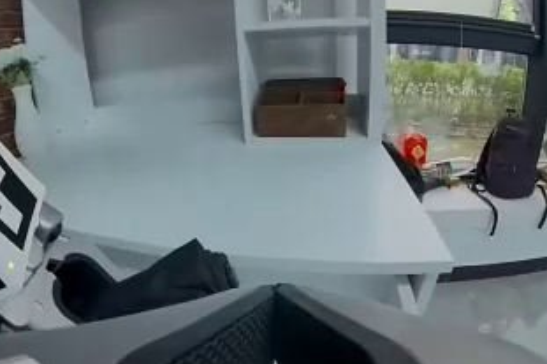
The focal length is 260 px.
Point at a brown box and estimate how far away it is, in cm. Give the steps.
Location: (299, 108)
Endpoints: (254, 107), (345, 107)
Apparent size = 345 - 254 = 91 px
True size ≈ 19.3 cm
Distance = focal length * true size / apparent size = 260 * 19.3 / 91 = 55.1 cm
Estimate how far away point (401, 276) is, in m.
0.266
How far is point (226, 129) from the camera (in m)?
0.715
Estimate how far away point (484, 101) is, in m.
1.172
